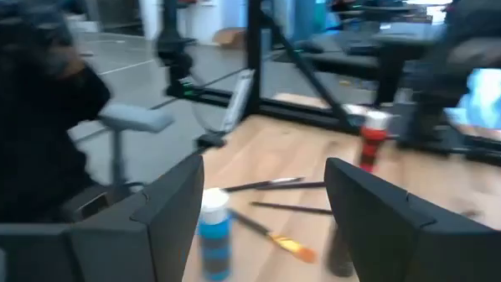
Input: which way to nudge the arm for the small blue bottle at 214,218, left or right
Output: left
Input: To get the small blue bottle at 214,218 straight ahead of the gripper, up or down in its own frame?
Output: down
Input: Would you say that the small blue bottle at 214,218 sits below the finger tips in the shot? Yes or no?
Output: yes
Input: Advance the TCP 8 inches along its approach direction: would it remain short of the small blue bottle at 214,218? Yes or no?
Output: no
